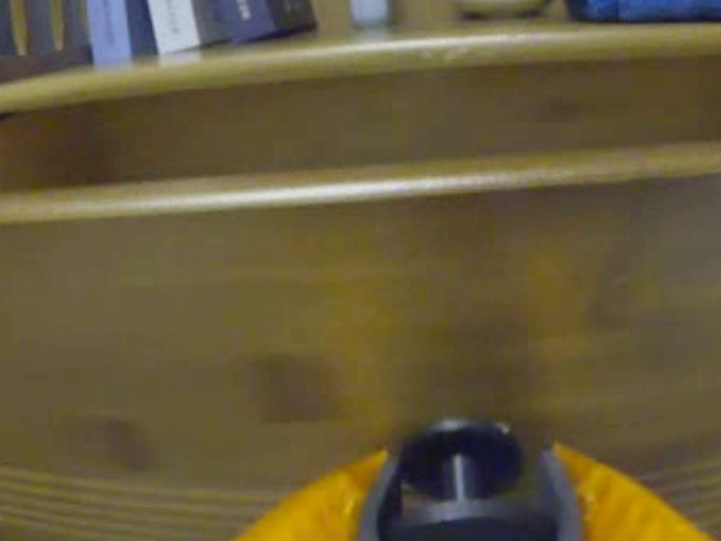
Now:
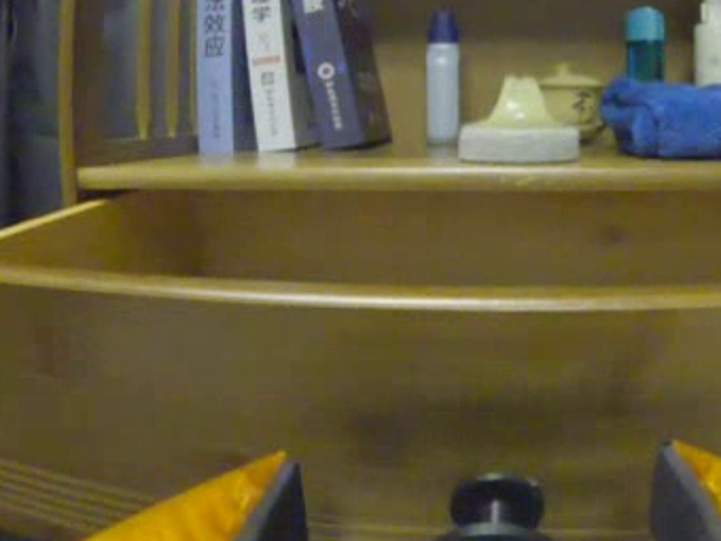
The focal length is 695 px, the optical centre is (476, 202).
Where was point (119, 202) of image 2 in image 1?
out of view
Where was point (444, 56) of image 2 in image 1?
out of view
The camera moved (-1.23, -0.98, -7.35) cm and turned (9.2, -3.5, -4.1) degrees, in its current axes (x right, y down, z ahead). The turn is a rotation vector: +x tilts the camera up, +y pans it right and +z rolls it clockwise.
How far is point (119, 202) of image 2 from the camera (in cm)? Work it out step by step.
Match in image 1: out of view, so can't triangulate
Estimated depth ≈ 39.1 cm
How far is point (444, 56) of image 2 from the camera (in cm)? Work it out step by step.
Match in image 1: out of view, so can't triangulate
Estimated depth ≈ 62.1 cm
